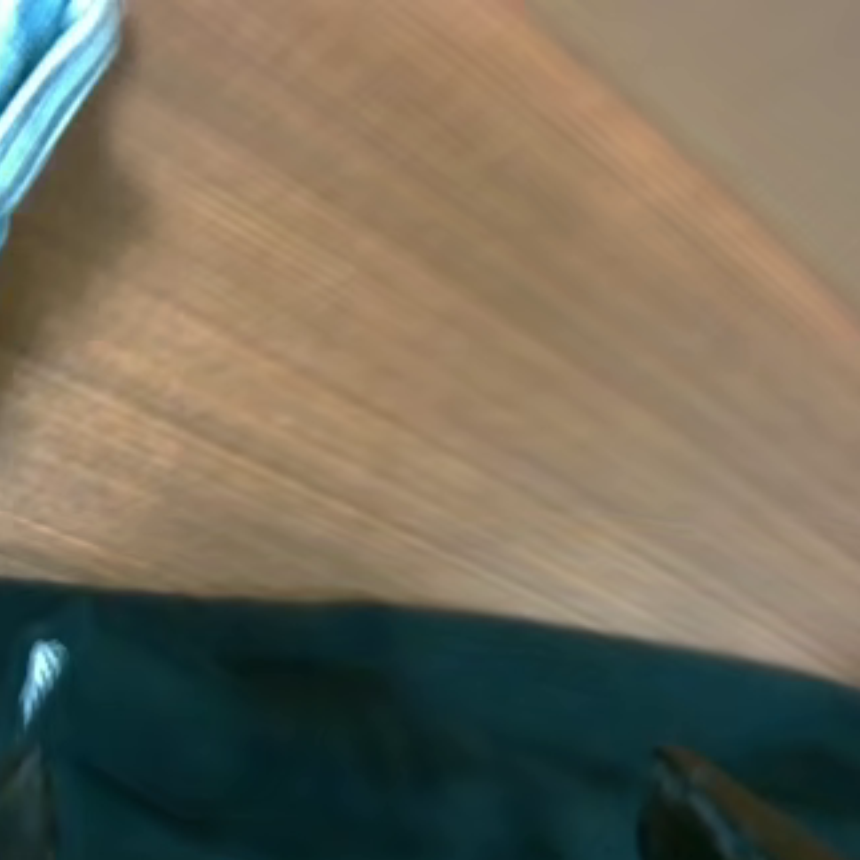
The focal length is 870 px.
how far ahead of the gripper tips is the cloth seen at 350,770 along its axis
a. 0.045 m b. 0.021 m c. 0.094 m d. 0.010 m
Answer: c.
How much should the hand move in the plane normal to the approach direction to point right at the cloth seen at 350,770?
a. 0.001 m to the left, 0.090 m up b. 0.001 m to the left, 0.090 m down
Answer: b.
